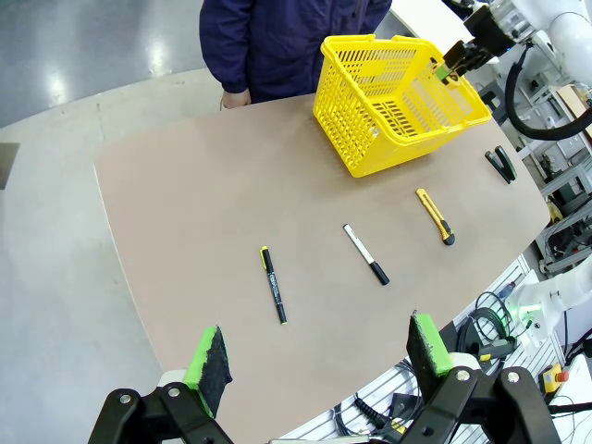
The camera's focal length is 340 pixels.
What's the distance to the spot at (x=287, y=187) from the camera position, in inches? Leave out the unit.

25

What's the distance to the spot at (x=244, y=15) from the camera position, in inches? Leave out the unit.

26

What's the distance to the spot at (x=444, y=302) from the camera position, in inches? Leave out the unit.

25

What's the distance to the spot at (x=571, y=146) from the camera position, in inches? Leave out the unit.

122

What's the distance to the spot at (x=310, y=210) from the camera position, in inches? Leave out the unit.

25

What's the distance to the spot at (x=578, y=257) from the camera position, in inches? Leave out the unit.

71

